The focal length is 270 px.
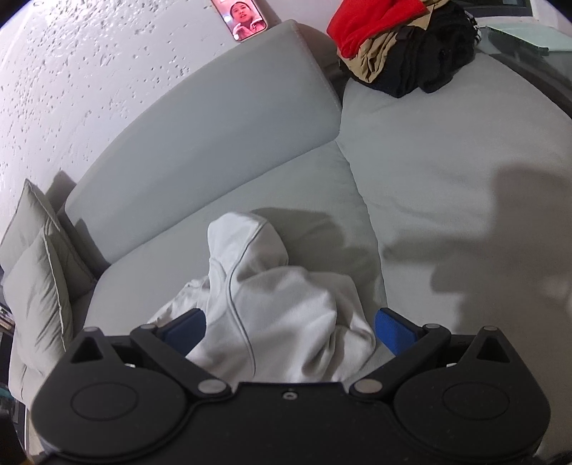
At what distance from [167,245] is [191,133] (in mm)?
244

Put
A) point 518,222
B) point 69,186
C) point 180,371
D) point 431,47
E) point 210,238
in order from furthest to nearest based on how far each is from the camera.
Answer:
point 69,186
point 210,238
point 431,47
point 518,222
point 180,371

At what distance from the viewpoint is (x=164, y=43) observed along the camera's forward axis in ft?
1.370

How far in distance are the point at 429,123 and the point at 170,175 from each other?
50.7 centimetres

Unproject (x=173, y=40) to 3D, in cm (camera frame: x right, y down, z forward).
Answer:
(-27.2, -46.9, 41.6)

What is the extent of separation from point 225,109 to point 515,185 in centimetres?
47.4

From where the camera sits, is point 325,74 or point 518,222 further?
point 325,74

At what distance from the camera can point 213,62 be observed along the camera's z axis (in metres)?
0.411

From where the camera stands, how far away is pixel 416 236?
239 millimetres

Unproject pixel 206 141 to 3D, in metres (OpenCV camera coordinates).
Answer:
(-0.175, -0.213, 0.480)

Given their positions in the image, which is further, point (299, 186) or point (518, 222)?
point (299, 186)

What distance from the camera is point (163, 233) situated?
1.901 ft

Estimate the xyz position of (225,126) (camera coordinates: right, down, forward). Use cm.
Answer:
(-13.3, -23.5, 46.2)

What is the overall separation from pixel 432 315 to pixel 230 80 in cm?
48.8

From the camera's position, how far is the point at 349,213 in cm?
34.4

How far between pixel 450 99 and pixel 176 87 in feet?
1.649

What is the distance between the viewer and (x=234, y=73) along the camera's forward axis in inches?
16.05

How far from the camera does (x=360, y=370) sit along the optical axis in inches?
8.45

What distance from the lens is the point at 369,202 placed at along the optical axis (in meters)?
0.328

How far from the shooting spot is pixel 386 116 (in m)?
0.322

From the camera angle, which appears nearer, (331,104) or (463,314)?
(463,314)

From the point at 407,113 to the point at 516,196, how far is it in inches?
7.46

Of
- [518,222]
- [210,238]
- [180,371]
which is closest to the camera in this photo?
[180,371]
